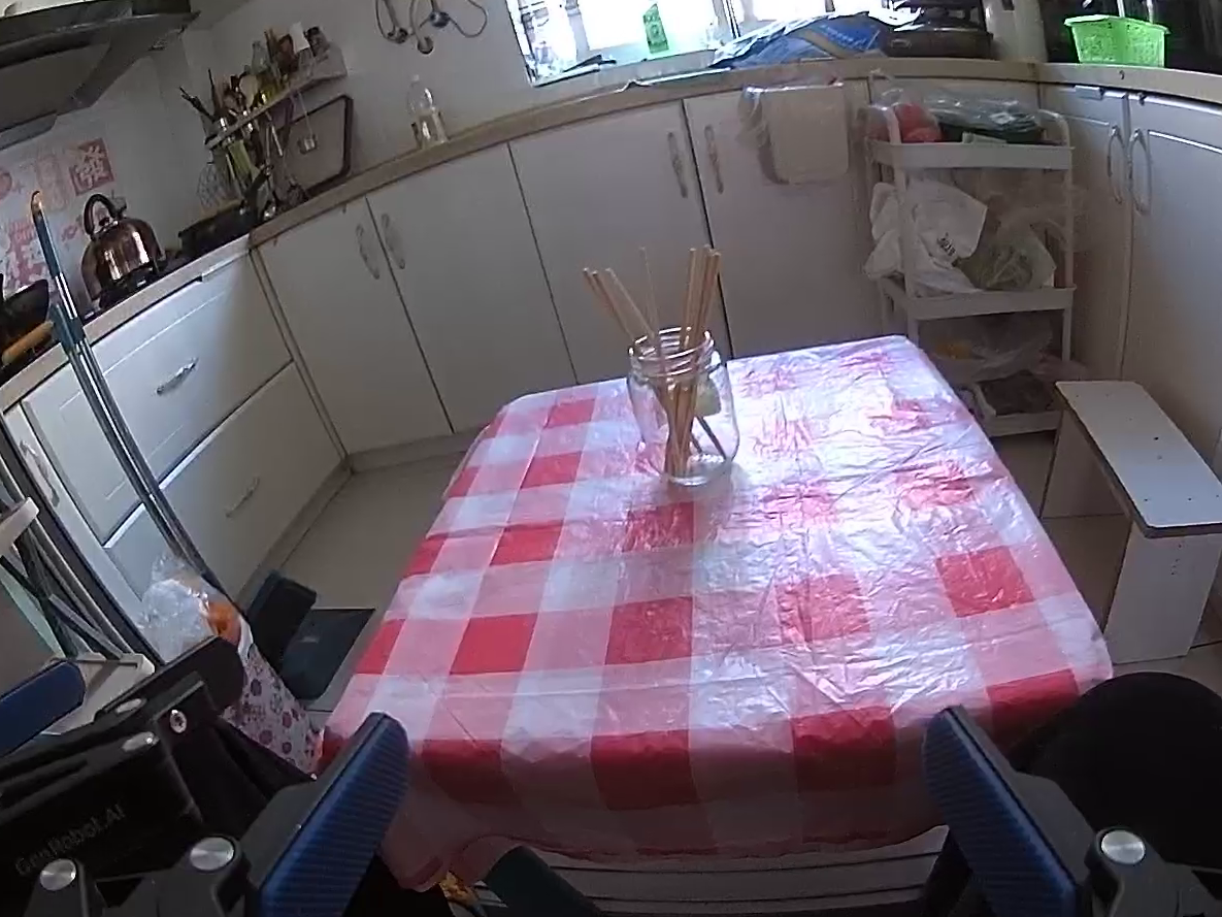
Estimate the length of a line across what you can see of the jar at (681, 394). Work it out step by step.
Physical size: about 13.3 cm
Edge pixels: (669, 328), (697, 484)
Size in pixels = sqrt((697 - 669)^2 + (484 - 328)^2) = 158 px
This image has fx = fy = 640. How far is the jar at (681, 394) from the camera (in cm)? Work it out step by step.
Depth = focal length * physical size / size in pixels = 640 * 13.3 / 158 = 53.9 cm
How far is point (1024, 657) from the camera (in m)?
0.319
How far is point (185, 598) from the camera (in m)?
0.733
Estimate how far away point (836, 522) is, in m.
0.456
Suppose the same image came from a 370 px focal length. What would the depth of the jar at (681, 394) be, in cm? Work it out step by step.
Depth = focal length * physical size / size in pixels = 370 * 13.3 / 158 = 31.1 cm
